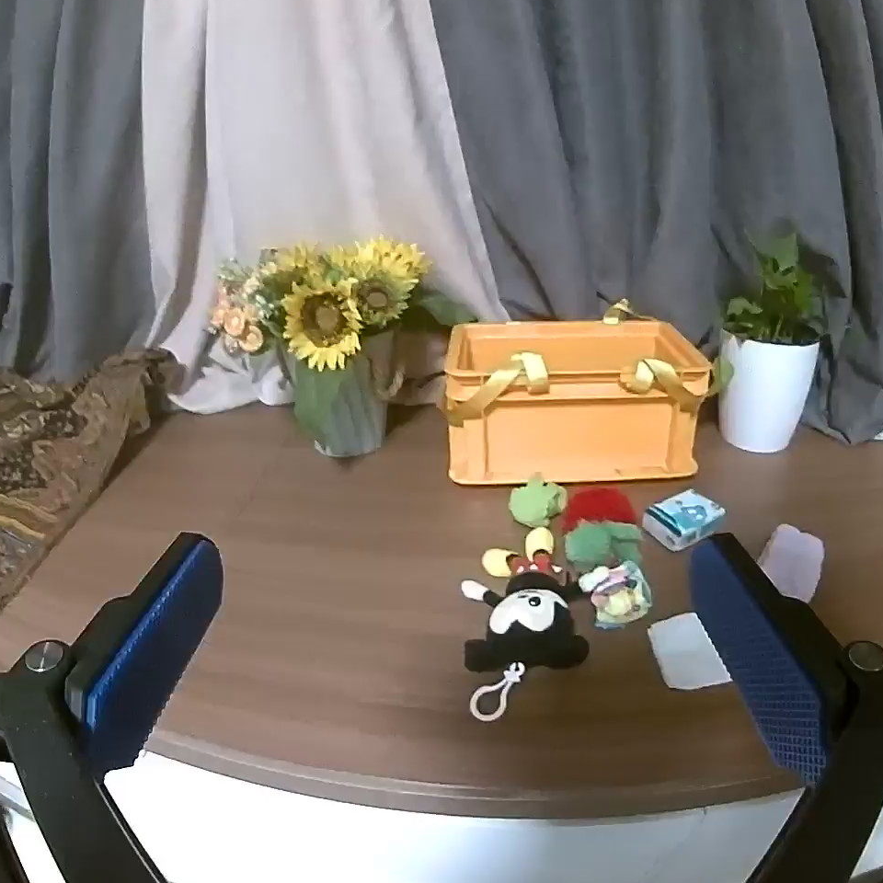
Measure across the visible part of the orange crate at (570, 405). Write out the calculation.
Physical size ≈ 28.9 cm
Edges: (441, 405), (705, 398)
Size in the image = √((705 - 441)² + (405 - 398)²) = 264 px
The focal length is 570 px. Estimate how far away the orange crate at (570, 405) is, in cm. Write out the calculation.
Depth = focal length × physical size / size in the image = 570 × 28.9 / 264 = 62.4 cm
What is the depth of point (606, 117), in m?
0.68
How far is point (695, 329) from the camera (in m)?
0.76
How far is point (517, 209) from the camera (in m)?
0.75
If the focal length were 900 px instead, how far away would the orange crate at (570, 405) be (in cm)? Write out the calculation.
Depth = focal length × physical size / size in the image = 900 × 28.9 / 264 = 98.5 cm
